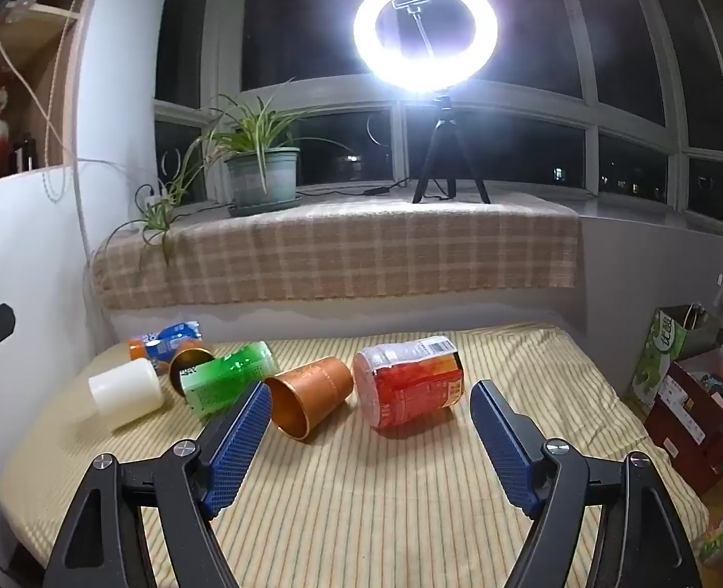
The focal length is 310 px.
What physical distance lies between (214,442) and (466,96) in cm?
128.9

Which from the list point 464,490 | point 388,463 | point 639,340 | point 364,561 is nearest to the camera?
point 364,561

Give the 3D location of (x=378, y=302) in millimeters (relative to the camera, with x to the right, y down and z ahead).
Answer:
(25, 14, 481)

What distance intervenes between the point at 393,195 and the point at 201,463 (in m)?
0.599

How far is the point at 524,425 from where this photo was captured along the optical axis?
0.258ft

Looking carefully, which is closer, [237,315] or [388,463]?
[388,463]

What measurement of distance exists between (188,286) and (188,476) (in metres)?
0.490

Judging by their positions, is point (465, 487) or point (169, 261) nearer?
point (465, 487)

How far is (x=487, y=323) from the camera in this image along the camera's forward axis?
19.18 inches

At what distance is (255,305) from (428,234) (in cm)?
29.4

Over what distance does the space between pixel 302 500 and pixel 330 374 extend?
13.1 cm

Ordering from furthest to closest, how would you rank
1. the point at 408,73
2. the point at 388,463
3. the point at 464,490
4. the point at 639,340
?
the point at 639,340 > the point at 408,73 > the point at 388,463 > the point at 464,490

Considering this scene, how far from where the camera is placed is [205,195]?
1.072 meters

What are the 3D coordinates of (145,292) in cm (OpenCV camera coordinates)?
(-40.3, -0.4, 48.5)

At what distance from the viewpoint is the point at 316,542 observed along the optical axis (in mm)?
182

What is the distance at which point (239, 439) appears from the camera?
0.274ft

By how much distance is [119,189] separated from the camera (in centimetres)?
54.4

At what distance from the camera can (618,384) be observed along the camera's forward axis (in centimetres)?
55.1

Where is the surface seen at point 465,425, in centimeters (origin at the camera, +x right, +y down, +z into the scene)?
(10.6, 13.5, 29.0)

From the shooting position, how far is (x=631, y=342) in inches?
19.87

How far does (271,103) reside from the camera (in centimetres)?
99.7

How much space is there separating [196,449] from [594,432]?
0.345m
